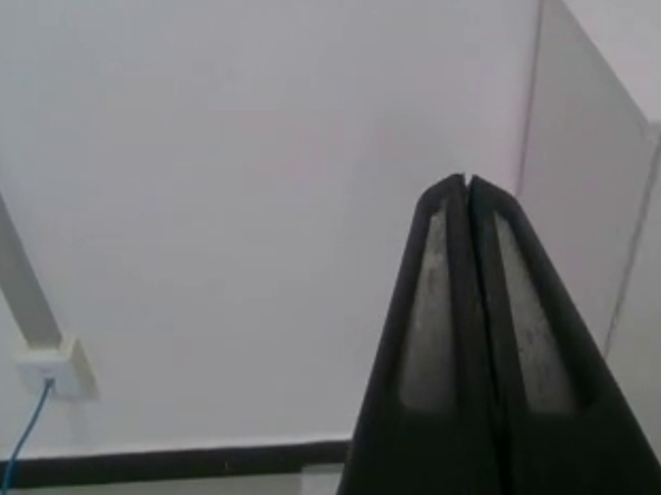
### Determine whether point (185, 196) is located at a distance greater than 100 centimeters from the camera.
no

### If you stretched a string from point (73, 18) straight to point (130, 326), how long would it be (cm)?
38.0 centimeters

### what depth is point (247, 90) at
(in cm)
66.8 centimeters

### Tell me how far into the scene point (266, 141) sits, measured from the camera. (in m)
0.702 meters

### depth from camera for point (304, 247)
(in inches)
31.0 inches

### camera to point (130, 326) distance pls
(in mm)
869 millimeters

